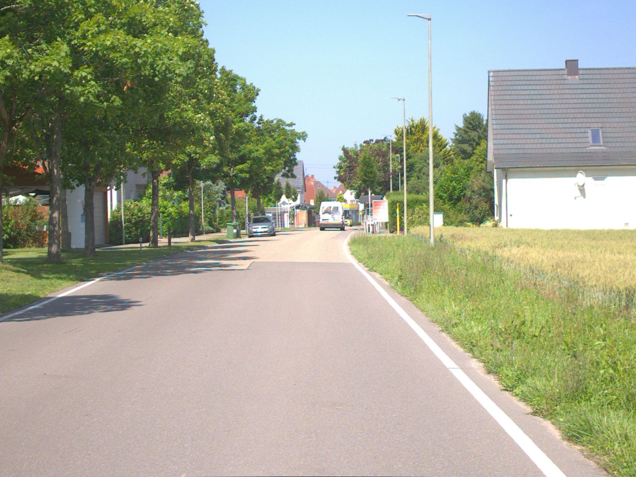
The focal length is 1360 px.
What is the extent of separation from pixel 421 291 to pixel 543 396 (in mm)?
13147

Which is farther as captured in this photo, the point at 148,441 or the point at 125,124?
the point at 125,124

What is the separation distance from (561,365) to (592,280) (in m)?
9.09

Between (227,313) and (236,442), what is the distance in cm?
1080

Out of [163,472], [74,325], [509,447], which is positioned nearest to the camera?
[163,472]

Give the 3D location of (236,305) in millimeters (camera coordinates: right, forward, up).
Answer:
(-1290, 21567, -1060)

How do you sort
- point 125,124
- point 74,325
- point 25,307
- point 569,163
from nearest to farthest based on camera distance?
point 74,325 < point 25,307 < point 125,124 < point 569,163

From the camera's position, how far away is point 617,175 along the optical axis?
78.2 meters

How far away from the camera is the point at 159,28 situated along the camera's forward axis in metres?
34.5

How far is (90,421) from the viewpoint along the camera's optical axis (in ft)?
32.6

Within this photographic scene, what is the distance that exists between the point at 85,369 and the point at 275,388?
2267mm

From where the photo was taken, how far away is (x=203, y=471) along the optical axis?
7.98m

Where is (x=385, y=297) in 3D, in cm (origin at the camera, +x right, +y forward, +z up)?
(118, 2365, -101)

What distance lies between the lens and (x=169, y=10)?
125 ft

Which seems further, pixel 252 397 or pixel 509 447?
pixel 252 397

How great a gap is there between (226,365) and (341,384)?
1.86 meters

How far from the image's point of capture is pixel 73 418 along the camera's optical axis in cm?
1004

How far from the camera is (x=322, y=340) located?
1593 cm

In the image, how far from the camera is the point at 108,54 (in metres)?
30.1

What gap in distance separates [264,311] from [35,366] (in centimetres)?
723

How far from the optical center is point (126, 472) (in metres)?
8.05

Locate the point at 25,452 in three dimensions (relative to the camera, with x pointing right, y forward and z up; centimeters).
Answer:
(-187, 868, -136)

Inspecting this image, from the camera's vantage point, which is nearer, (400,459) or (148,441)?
(400,459)
